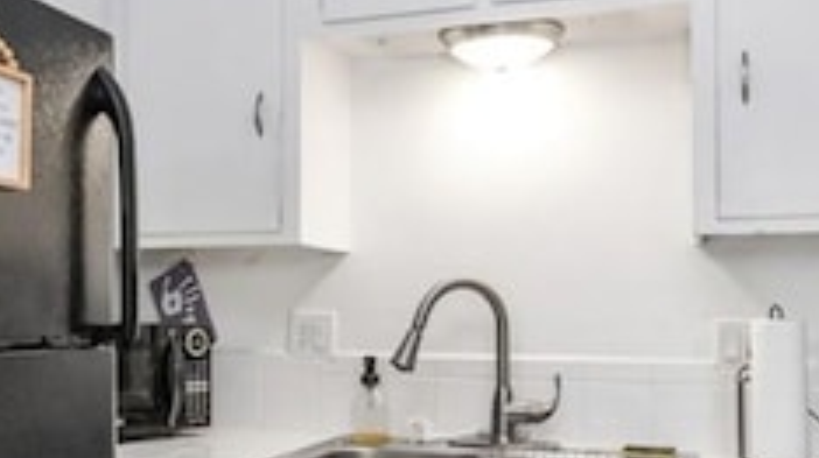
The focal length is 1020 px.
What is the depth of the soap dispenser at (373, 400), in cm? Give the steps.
Edge pixels: (364, 355), (373, 446)
True span ≈ 21.2 cm
Span in pixels = √((373 - 364)² + (446 - 355)²) = 91 px
Distance from the camera = focal length × true span / span in pixels = 1020 × 21.2 / 91 = 237.6 cm
